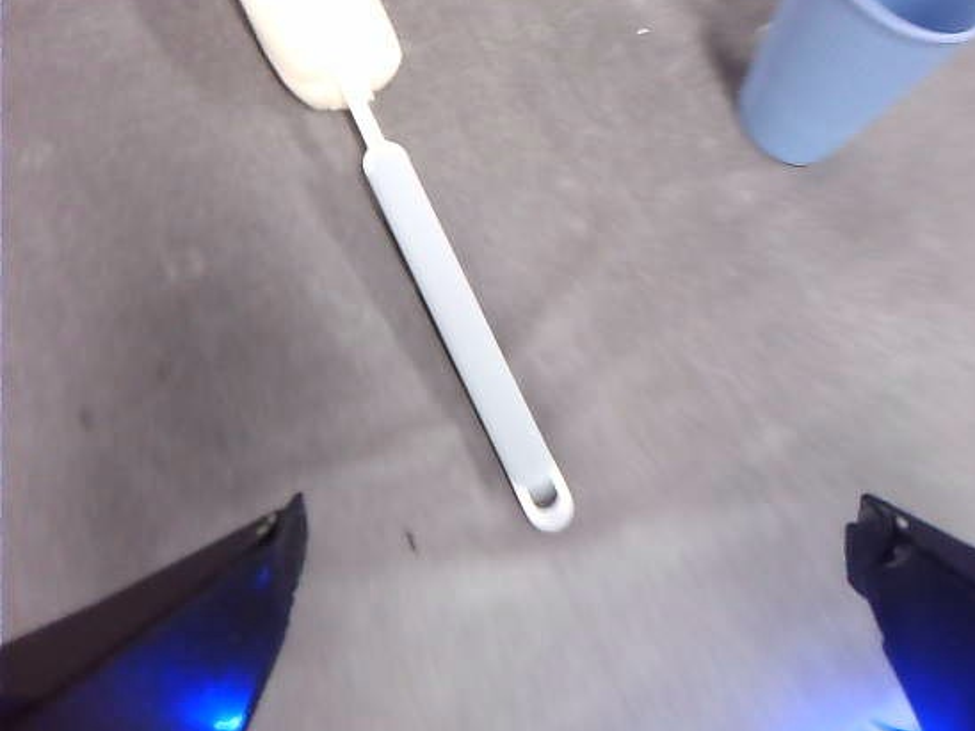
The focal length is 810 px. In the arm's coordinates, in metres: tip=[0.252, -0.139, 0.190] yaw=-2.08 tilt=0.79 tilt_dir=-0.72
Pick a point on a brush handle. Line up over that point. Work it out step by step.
Brush handle: pixel (459, 321)
Where the gripper would land: (482, 630)
Error right in the image ~ -0.015 m
Error up in the image ~ 0.114 m
Image right, in the arm's axes = (cos(yaw), sin(yaw)) = (cos(-2.08), sin(-2.08)) = (-0.487, -0.873)
Image up, in the arm's axes = (-sin(yaw), cos(yaw)) = (0.873, -0.487)
Move = error right * image right + error up * image up = -0.015 * (-0.487, -0.873) + 0.114 * (0.873, -0.487) = (0.107, -0.042) m
New position = tip + move = (0.252, -0.139) + (0.107, -0.042) = (0.359, -0.181) m
Length of the move = sqrt(0.107**2 + (-0.042)**2) = 0.115 m
Lined up already (within 0.02 m)? 0.115 >= 0.02, so no
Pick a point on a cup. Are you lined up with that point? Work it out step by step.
Cup: pixel (915, 4)
Where the gripper would land: (482, 630)
Error right in the image ~ 0.165 m
Error up in the image ~ 0.249 m
Image right, in the arm's axes = (cos(yaw), sin(yaw)) = (cos(-2.08), sin(-2.08)) = (-0.487, -0.873)
Image up, in the arm's axes = (-sin(yaw), cos(yaw)) = (0.873, -0.487)
Move = error right * image right + error up * image up = 0.165 * (-0.487, -0.873) + 0.249 * (0.873, -0.487) = (0.137, -0.265) m
New position = tip + move = (0.252, -0.139) + (0.137, -0.265) = (0.389, -0.404) m
Length of the move = sqrt(0.137**2 + (-0.265)**2) = 0.298 m
Lined up (within 0.02 m)? 0.298 >= 0.02, so no
